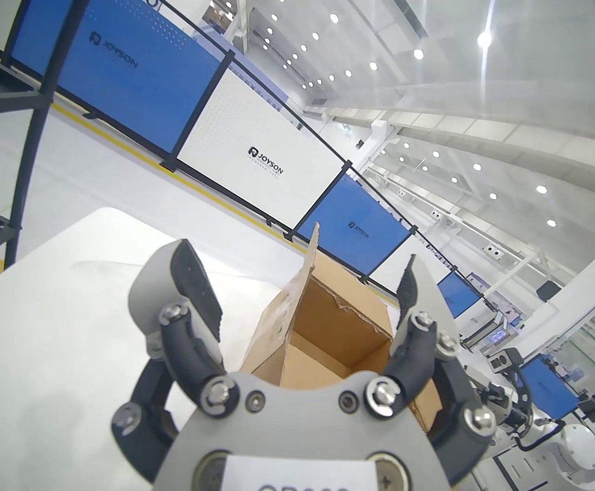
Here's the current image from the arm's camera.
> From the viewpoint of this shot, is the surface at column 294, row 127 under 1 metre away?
no
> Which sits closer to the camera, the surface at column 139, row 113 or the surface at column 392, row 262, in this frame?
the surface at column 139, row 113
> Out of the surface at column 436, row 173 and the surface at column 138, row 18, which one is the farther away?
the surface at column 436, row 173
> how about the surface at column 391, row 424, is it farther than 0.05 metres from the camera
yes
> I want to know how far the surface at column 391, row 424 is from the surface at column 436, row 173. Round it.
11.4 metres
